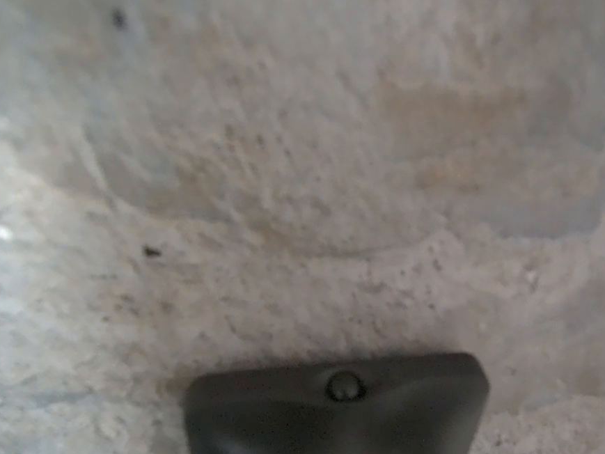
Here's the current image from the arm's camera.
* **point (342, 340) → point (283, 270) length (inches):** 0.6
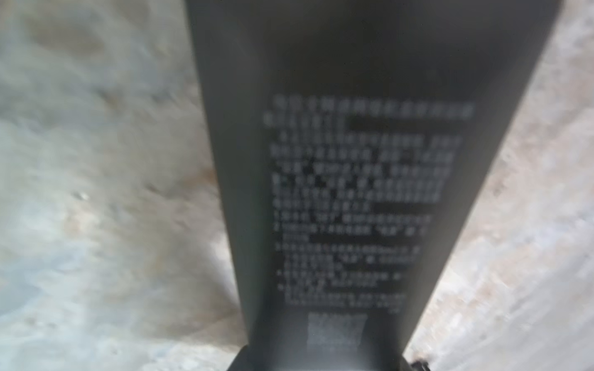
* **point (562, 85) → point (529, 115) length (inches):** 0.5
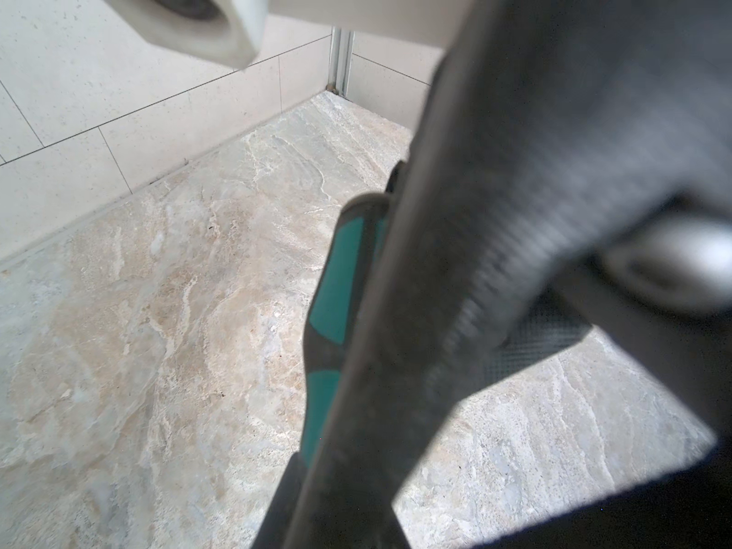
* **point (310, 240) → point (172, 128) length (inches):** 10.3
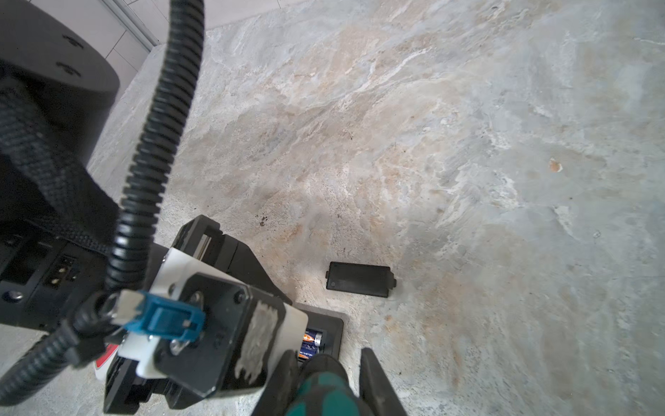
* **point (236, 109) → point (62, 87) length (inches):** 12.8
